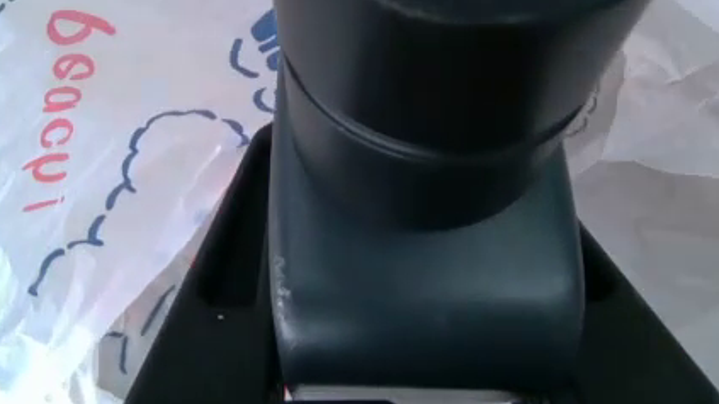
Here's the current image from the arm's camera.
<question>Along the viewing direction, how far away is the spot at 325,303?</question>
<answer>6.9 centimeters</answer>
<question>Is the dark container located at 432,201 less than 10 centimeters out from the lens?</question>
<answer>Yes</answer>
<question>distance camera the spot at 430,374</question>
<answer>7.3 centimeters</answer>
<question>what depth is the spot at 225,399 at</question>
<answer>7.0 centimeters</answer>
